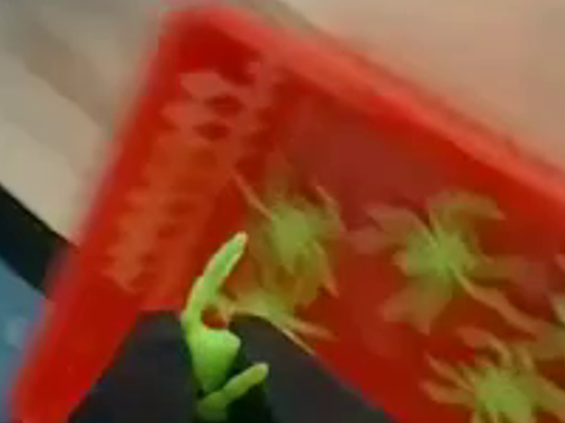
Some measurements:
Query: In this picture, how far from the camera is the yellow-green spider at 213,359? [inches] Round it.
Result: Its depth is about 4 in.
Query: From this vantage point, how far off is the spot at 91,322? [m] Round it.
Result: The depth is 0.21 m.
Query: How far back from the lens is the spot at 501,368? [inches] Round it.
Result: The camera is 9 in from the spot at 501,368.
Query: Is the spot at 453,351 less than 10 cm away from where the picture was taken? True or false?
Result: False.
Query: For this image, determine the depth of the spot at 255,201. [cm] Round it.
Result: It's roughly 23 cm from the lens.
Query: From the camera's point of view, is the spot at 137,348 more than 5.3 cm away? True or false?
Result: True.
